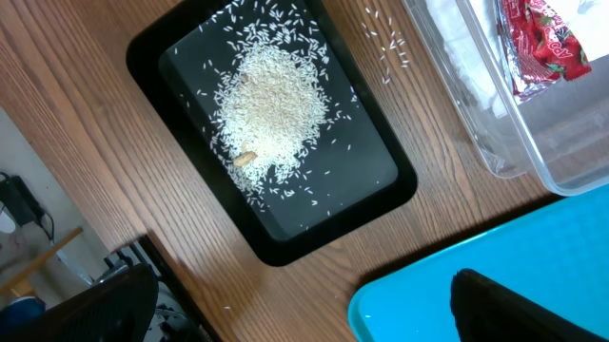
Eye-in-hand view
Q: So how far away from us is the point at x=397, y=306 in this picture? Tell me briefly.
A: Around 15.0 in.
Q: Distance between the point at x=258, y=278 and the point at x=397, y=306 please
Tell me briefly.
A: Somewhere around 6.9 in.
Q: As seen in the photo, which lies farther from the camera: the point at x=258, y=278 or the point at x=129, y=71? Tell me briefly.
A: The point at x=258, y=278 is further.
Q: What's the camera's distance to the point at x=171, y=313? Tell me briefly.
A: Somewhere near 14.7 in.
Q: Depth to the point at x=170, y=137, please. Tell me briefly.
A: Somewhere near 13.7 in.
